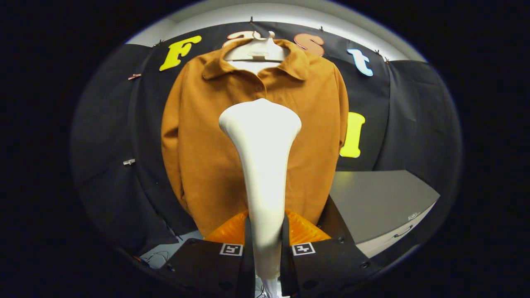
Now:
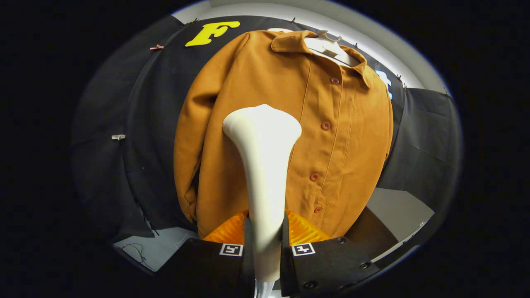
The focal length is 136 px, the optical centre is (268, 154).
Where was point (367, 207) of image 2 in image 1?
[329, 196]
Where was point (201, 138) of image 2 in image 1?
[178, 159]
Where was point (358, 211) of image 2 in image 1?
[321, 201]
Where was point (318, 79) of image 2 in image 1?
[242, 92]
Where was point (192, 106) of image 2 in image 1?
[165, 140]
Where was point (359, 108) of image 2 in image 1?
[292, 104]
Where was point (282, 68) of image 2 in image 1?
[214, 92]
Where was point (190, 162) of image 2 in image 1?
[176, 176]
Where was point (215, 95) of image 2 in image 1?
[176, 129]
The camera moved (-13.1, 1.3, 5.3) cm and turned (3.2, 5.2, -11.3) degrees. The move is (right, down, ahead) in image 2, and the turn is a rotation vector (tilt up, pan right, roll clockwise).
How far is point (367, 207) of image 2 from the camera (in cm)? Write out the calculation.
Same point in image 1: (329, 196)
Lens distortion: too large to triangulate
Estimated depth ≈ 22.6 cm
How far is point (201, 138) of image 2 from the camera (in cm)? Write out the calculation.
Same point in image 1: (178, 159)
Lens distortion: too large to triangulate
Estimated depth ≈ 20.0 cm
